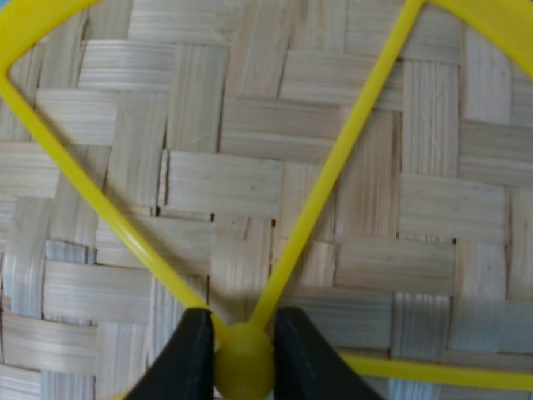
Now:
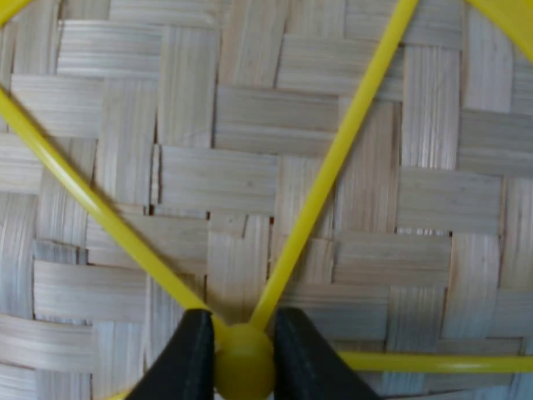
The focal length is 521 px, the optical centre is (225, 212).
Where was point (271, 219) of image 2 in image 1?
moved
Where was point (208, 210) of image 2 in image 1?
moved
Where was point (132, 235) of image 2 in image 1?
moved
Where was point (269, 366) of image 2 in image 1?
on the gripper
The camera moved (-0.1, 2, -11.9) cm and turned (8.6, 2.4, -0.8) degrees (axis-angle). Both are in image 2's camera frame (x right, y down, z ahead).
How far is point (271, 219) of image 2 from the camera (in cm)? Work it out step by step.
In image 1: it moved, so can't triangulate
Depth by eye ≈ 13.0 cm
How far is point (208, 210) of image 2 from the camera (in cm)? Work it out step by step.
In image 1: it moved, so can't triangulate
Depth by eye ≈ 13.0 cm
